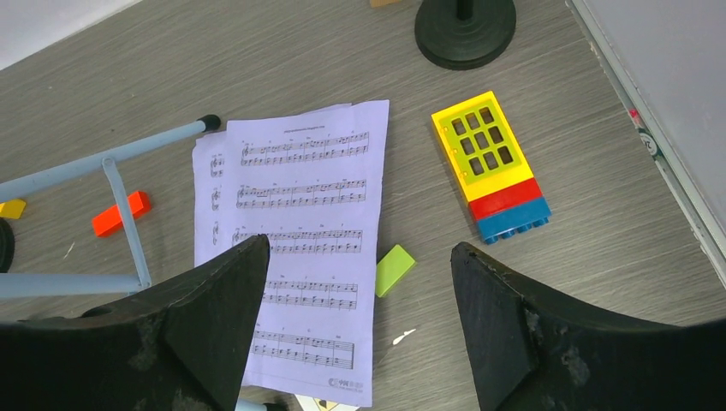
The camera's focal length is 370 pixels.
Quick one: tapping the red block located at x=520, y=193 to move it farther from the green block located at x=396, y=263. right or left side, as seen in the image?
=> left
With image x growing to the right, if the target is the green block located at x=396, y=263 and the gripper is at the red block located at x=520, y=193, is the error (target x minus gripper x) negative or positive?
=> negative
